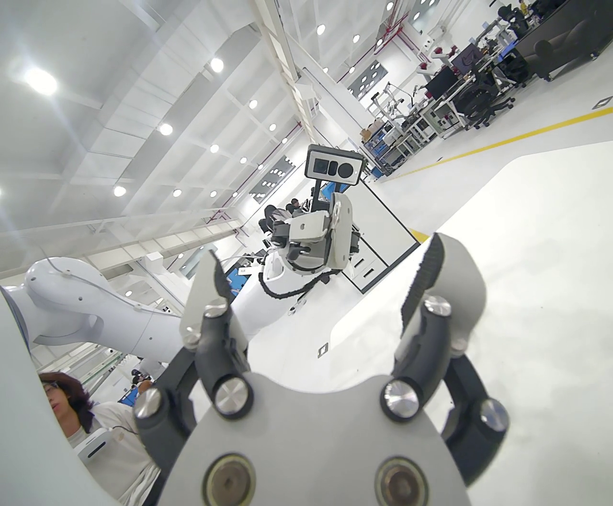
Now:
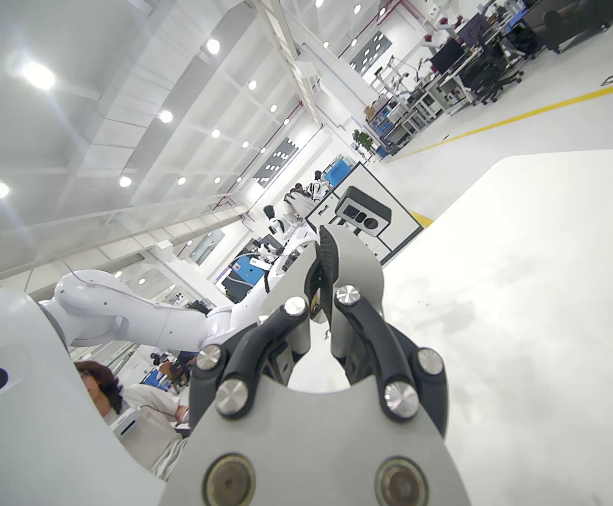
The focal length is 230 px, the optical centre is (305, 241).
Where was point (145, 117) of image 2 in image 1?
[145, 128]
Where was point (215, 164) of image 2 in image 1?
[212, 179]
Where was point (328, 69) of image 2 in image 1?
[327, 93]
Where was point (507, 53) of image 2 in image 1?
[499, 82]
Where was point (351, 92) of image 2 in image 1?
[348, 115]
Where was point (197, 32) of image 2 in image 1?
[202, 51]
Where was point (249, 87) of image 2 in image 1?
[249, 106]
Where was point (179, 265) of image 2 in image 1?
[168, 278]
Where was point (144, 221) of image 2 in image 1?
[137, 232]
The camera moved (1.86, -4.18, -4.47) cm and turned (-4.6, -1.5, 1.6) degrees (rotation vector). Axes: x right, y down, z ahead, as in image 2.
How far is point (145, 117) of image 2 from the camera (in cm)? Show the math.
Match in image 1: (145, 128)
Lens distortion: too large to triangulate
Depth by eye ≈ 311.2 cm
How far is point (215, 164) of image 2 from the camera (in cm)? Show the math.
Match in image 1: (212, 179)
Lens distortion: small
Without the rotation = (212, 179) rotated by (4.6, 1.5, -1.6) degrees = (215, 162)
Parallax in y = 162 - 164 = -2 px, too small to triangulate
Depth by eye ≈ 544.3 cm
